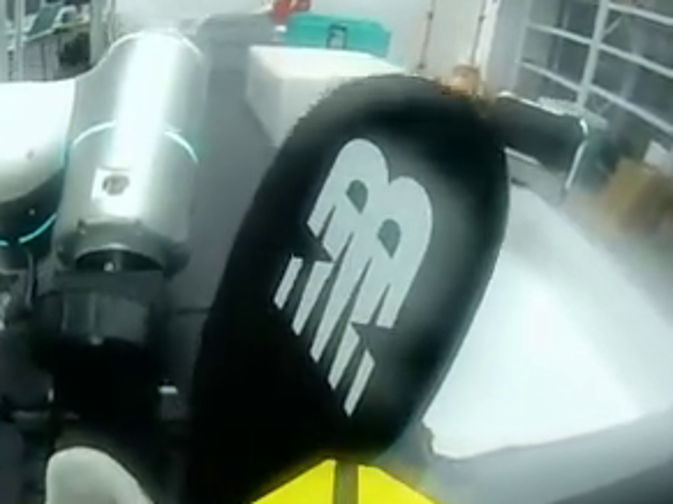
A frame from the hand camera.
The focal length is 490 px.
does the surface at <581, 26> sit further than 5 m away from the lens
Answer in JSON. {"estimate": false}
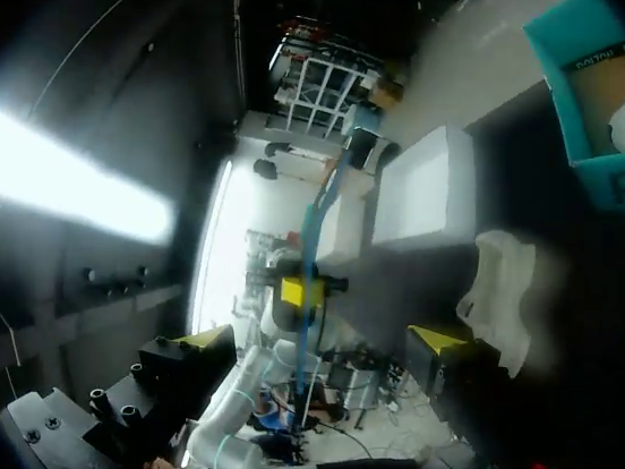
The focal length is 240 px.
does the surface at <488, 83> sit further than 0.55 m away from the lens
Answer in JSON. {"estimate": true}
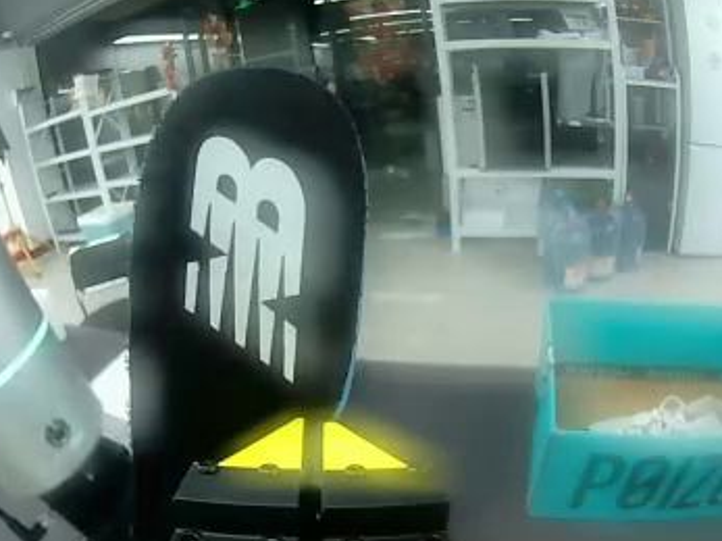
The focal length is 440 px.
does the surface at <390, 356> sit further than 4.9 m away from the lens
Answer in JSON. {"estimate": false}
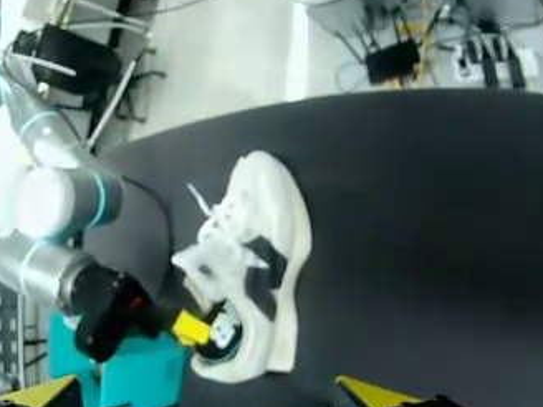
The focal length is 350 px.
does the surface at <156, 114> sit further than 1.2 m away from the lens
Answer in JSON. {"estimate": true}
